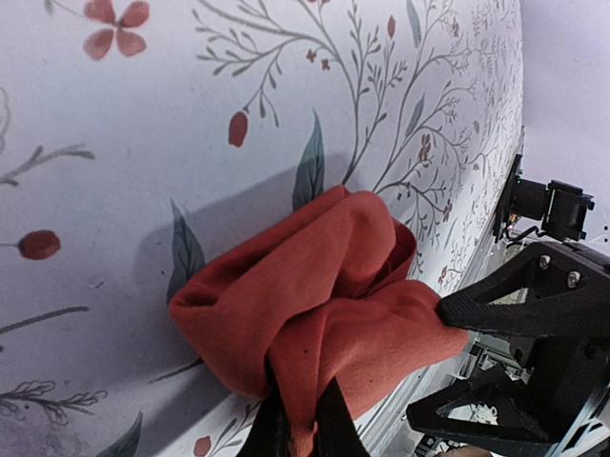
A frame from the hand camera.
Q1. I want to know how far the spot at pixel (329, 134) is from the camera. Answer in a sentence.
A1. The range from the camera to the spot at pixel (329, 134) is 9.7 cm.

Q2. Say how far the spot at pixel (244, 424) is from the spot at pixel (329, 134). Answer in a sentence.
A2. Taking depth into account, the spot at pixel (244, 424) and the spot at pixel (329, 134) are 10.4 cm apart.

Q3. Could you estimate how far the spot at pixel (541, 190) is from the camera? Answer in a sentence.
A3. The spot at pixel (541, 190) is at a depth of 41.9 cm.

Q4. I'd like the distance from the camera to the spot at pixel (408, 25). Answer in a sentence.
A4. Seen from the camera, the spot at pixel (408, 25) lies at a depth of 11.8 cm.

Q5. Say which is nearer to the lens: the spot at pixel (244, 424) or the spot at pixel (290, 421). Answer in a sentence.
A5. Between the spot at pixel (244, 424) and the spot at pixel (290, 421), the one closer to the camera is the spot at pixel (290, 421).

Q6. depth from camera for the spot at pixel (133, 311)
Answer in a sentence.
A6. Seen from the camera, the spot at pixel (133, 311) lies at a depth of 6.3 cm.

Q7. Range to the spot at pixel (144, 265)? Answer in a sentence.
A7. The distance between the lens and the spot at pixel (144, 265) is 6.3 cm.

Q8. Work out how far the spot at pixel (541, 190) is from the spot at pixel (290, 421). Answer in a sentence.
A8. The distance from the spot at pixel (541, 190) to the spot at pixel (290, 421) is 52.9 cm.

